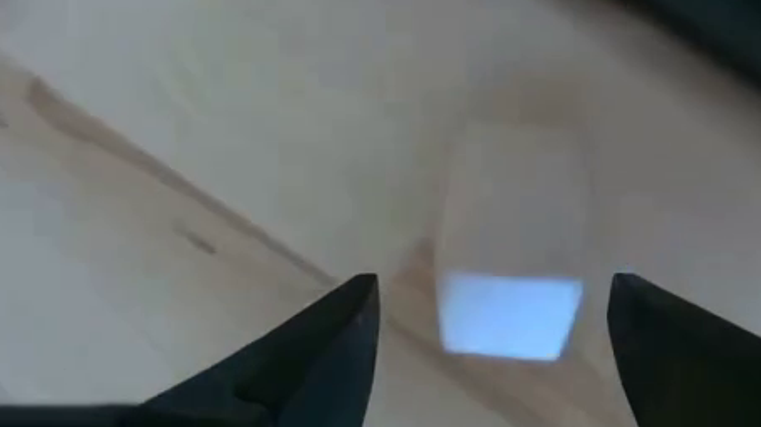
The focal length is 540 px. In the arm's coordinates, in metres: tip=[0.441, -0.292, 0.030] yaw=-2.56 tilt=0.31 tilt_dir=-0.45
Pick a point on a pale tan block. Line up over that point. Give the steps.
Pale tan block: pixel (513, 257)
Where the gripper would land: (502, 281)
Offset right in the picture ~ 0.002 m
Offset up in the picture ~ 0.003 m
Picture right, in the arm's axes = (cos(yaw), sin(yaw)) = (cos(-2.56), sin(-2.56)) = (-0.836, -0.549)
Picture up, in the arm's axes = (-sin(yaw), cos(yaw)) = (0.549, -0.836)
Move = offset right * picture right + offset up * picture up = 0.002 * (-0.836, -0.549) + 0.003 * (0.549, -0.836) = (0.000, -0.004) m
Target = tip + move = (0.441, -0.292) + (0.000, -0.004) = (0.441, -0.296) m
Distance to move = sqrt(0.000**2 + (-0.004)**2) = 0.004 m
Lined up before the move (within 0.02 m)? 0.004 < 0.02, so yes
